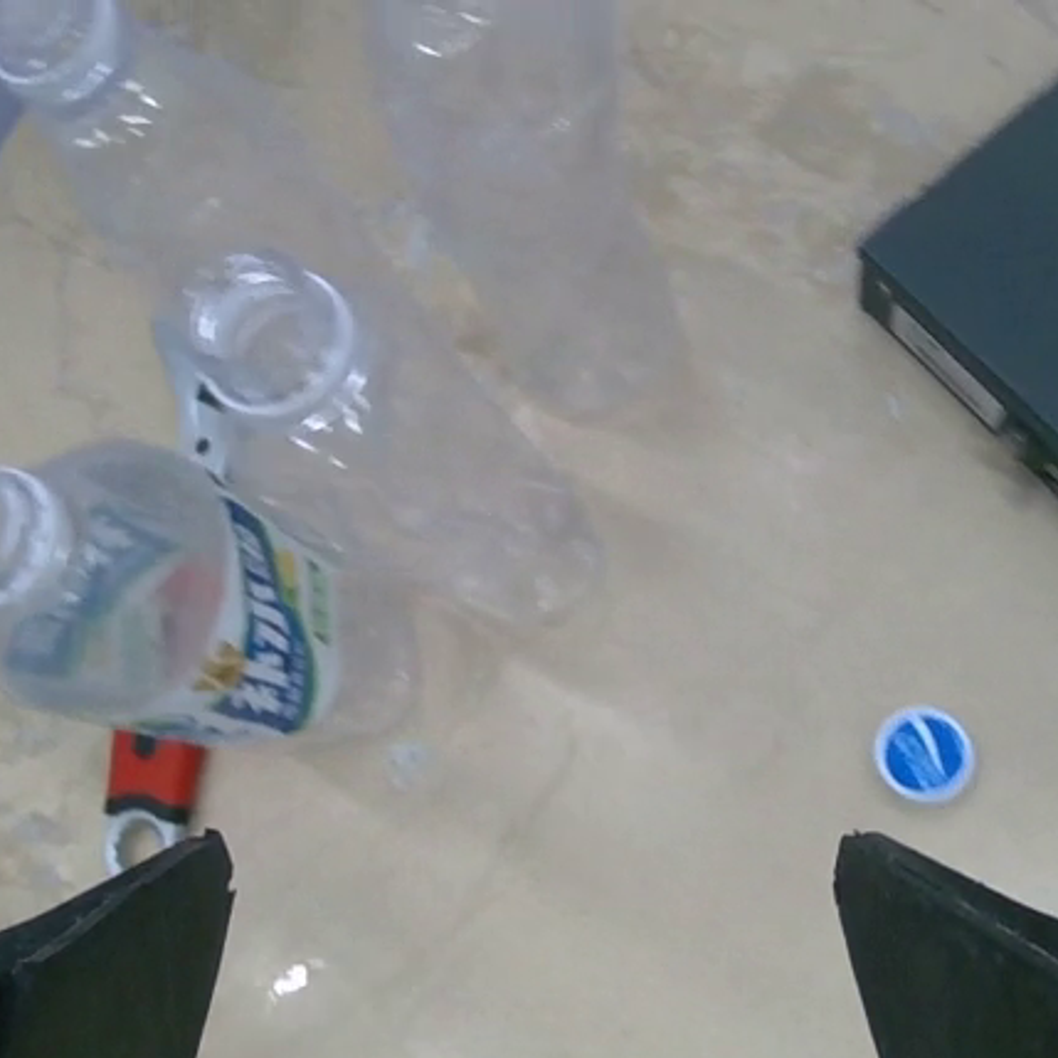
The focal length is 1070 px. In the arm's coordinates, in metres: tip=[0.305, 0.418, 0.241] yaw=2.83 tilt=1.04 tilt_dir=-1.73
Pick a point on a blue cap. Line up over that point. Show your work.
Blue cap: pixel (926, 746)
Where the gripper would land: (711, 896)
Error right in the image ~ 0.071 m
Error up in the image ~ 0.044 m
Image right, in the arm's axes = (cos(yaw), sin(yaw)) = (cos(2.83), sin(2.83)) = (-0.952, 0.307)
Image up, in the arm's axes = (-sin(yaw), cos(yaw)) = (-0.307, -0.952)
Move = error right * image right + error up * image up = 0.071 * (-0.952, 0.307) + 0.044 * (-0.307, -0.952) = (-0.081, -0.020) m
New position = tip + move = (0.305, 0.418) + (-0.081, -0.020) = (0.224, 0.398) m
Distance to move = sqrt((-0.081)**2 + (-0.020)**2) = 0.083 m
Lined up to begin with (within 0.02 m)? 0.083 >= 0.02, so no
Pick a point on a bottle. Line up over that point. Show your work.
Bottle: pixel (496, 72)
Where the gripper would land: (711, 896)
Error right in the image ~ -0.020 m
Error up in the image ~ 0.180 m
Image right, in the arm's axes = (cos(yaw), sin(yaw)) = (cos(2.83), sin(2.83)) = (-0.952, 0.307)
Image up, in the arm's axes = (-sin(yaw), cos(yaw)) = (-0.307, -0.952)
Move = error right * image right + error up * image up = -0.020 * (-0.952, 0.307) + 0.180 * (-0.307, -0.952) = (-0.036, -0.177) m
New position = tip + move = (0.305, 0.418) + (-0.036, -0.177) = (0.269, 0.241) m
Distance to move = sqrt((-0.036)**2 + (-0.177)**2) = 0.181 m
Lined up to begin with (within 0.02 m)? 0.181 >= 0.02, so no
